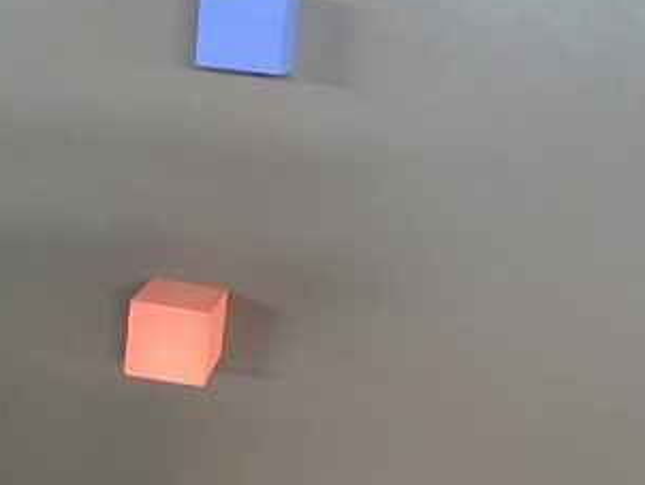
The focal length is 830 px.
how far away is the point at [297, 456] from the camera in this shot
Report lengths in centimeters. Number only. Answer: 71.7
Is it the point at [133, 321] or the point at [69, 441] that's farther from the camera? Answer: point at [69, 441]
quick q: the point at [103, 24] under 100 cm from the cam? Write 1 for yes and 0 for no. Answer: 1
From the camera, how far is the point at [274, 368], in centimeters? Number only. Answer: 69.9
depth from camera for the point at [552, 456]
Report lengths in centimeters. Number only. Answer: 68.7
